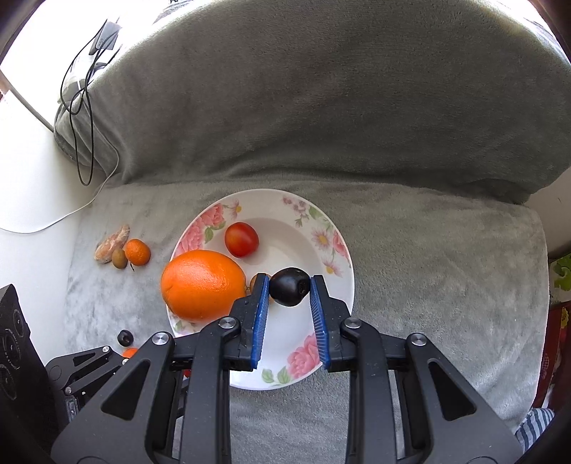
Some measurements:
What's the depth of the floral plate at x=289, y=333 in this frame in metres?

around 0.170 m

Ranking the spot at pixel x=397, y=68 and the spot at pixel x=162, y=106 by distance from the camera, which comes out farther?

the spot at pixel x=162, y=106

am i right that the spot at pixel x=369, y=61 is further from camera than the spot at pixel x=244, y=257
(Y/N)

N

what is distance between the floral plate at x=289, y=333 and the spot at pixel x=162, y=106
Give it in metres.

around 0.256 m

The spot at pixel x=244, y=177 is how far from the camera in metres?

around 0.271 m

which of the spot at pixel x=323, y=176 and the spot at pixel x=399, y=230 does the camera see from farther away

the spot at pixel x=323, y=176

